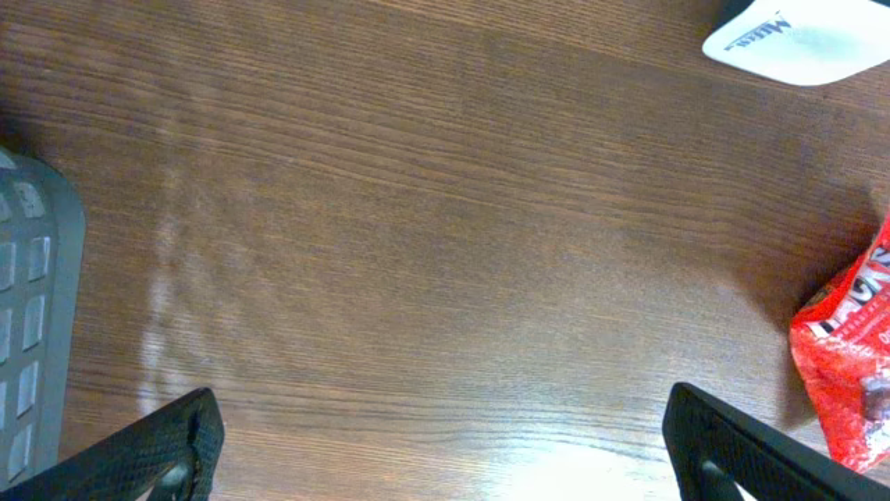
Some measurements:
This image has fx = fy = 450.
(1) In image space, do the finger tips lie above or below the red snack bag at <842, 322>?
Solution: below
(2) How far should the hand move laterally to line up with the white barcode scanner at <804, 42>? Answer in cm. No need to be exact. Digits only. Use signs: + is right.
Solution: +20
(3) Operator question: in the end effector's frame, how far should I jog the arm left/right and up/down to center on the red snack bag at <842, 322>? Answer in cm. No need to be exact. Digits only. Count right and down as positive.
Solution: +26, +10
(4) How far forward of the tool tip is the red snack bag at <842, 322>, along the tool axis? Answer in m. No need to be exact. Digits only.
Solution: 0.18
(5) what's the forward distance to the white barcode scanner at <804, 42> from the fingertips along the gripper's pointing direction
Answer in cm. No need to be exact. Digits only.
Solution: 20
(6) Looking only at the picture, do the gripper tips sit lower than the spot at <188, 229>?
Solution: yes
